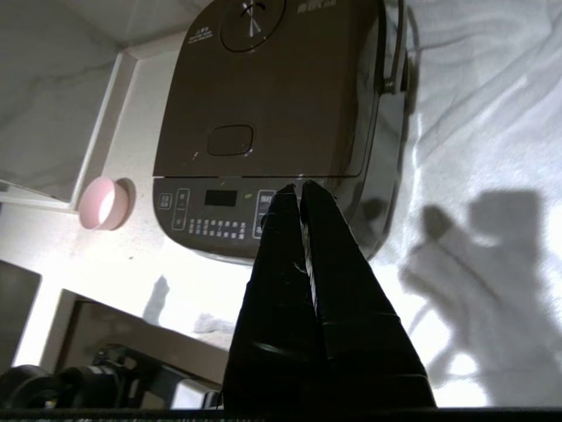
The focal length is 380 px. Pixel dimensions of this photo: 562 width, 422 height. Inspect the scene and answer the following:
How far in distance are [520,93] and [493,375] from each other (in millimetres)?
311

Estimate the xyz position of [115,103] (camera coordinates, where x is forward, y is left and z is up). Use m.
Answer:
(0.878, 0.390, 0.253)

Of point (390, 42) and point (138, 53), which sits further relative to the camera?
point (138, 53)

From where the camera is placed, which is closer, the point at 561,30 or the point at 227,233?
the point at 227,233

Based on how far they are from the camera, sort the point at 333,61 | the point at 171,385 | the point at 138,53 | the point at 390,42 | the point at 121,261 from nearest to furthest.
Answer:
the point at 333,61
the point at 390,42
the point at 171,385
the point at 121,261
the point at 138,53

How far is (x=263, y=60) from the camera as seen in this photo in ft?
1.258

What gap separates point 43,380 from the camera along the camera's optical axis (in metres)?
0.525

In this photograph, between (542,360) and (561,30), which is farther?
(561,30)

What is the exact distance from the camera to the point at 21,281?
125.7cm

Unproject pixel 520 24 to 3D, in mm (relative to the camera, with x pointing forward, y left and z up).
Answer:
(450, -282, 219)

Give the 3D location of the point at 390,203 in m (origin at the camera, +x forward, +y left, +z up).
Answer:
(0.463, -0.133, 0.010)

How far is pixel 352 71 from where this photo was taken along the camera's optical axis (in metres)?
0.343

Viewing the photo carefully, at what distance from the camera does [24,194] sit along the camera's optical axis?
3.084ft

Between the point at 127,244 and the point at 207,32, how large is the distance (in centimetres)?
48.3

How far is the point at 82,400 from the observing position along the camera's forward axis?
570 mm

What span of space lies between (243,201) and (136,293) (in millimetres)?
464

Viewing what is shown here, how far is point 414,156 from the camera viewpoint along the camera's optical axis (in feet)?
1.572

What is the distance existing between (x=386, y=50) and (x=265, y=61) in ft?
0.401

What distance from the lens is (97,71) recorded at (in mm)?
848

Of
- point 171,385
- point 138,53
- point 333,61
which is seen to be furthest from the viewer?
point 138,53

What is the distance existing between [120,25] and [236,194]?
0.651 metres

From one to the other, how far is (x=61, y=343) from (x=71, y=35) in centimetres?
69.6

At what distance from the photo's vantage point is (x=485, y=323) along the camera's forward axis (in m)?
0.400
